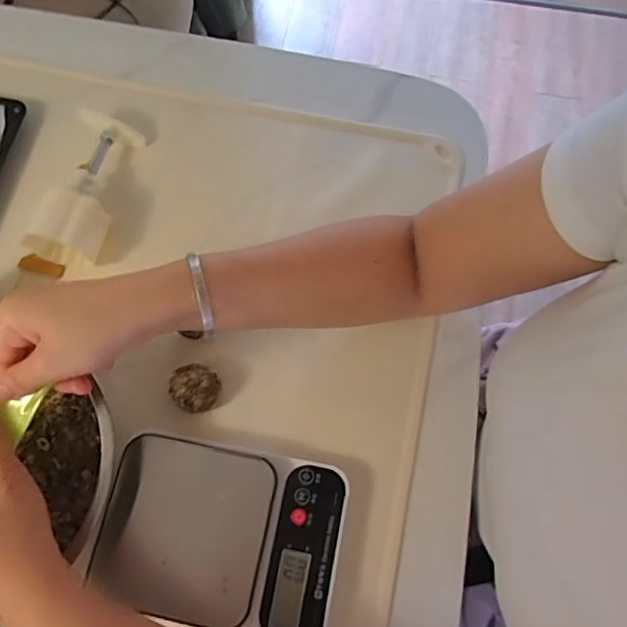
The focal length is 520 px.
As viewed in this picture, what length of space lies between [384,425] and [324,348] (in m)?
0.08

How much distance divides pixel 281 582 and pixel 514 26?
1.40 metres

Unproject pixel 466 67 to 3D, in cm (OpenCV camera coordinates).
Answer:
(39.1, -62.6, 132.6)

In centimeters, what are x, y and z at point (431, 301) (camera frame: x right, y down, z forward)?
(9.1, -0.9, 40.3)

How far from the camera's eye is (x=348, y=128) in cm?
52.2

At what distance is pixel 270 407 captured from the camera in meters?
0.45

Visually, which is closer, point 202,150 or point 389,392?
point 389,392

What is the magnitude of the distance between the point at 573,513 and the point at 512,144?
3.839 feet

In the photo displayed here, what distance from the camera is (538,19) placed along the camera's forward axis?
1.29 meters

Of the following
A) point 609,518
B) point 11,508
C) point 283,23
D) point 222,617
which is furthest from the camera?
point 283,23

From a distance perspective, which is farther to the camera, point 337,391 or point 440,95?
point 440,95

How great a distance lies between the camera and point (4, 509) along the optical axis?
1.026 feet

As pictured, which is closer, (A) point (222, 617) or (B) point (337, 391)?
(A) point (222, 617)

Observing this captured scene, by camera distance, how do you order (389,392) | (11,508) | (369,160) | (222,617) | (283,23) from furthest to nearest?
(283,23) → (369,160) → (389,392) → (222,617) → (11,508)

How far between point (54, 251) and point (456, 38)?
121.2 cm

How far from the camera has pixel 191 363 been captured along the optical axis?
1.460 feet

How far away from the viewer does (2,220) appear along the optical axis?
526 mm

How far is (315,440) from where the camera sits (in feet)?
1.44

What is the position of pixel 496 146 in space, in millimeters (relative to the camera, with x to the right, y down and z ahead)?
(449, -410, 1280)

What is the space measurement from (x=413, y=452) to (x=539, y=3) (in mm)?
1312

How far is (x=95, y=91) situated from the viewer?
0.54 meters

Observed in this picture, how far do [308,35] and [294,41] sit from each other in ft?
0.14

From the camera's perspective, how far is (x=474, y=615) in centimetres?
48.3
